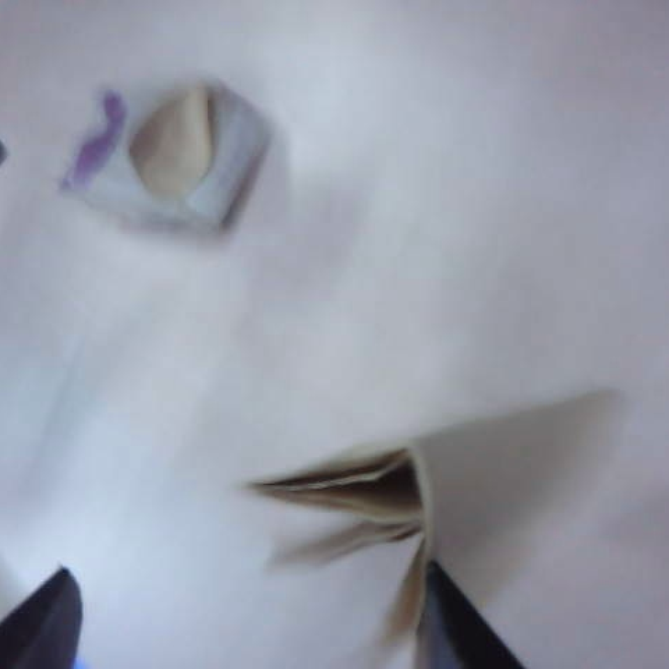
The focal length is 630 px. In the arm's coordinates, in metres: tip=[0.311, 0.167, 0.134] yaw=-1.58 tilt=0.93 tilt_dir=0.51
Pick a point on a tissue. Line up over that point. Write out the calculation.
Tissue: pixel (420, 488)
Going straight down, the gripper lands at: (487, 536)
Error right in the image: about -0.018 m
Error up in the image: about 0.012 m
Image right, in the arm's axes = (cos(yaw), sin(yaw)) = (cos(-1.58), sin(-1.58)) = (-0.009, -1.000)
Image up, in the arm's axes = (-sin(yaw), cos(yaw)) = (1.000, -0.009)
Move = error right * image right + error up * image up = -0.018 * (-0.009, -1.000) + 0.012 * (1.000, -0.009) = (0.012, 0.018) m
New position = tip + move = (0.311, 0.167) + (0.012, 0.018) = (0.323, 0.185) m
Length of the move = sqrt(0.012^2 + 0.018^2) = 0.022 m
Already lined up (within 0.02 m)? 0.022 >= 0.02, so no
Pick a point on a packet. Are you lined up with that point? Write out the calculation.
Packet: pixel (170, 156)
Going straight down, the gripper lands at: (487, 536)
Error right in the image: about -0.109 m
Error up in the image: about 0.133 m
Image right, in the arm's axes = (cos(yaw), sin(yaw)) = (cos(-1.58), sin(-1.58)) = (-0.009, -1.000)
Image up, in the arm's axes = (-sin(yaw), cos(yaw)) = (1.000, -0.009)
Move = error right * image right + error up * image up = -0.109 * (-0.009, -1.000) + 0.133 * (1.000, -0.009) = (0.134, 0.108) m
New position = tip + move = (0.311, 0.167) + (0.134, 0.108) = (0.445, 0.275) m
Length of the move = sqrt(0.134^2 + 0.108^2) = 0.172 m
Lined up (within 0.02 m)? 0.172 >= 0.02, so no
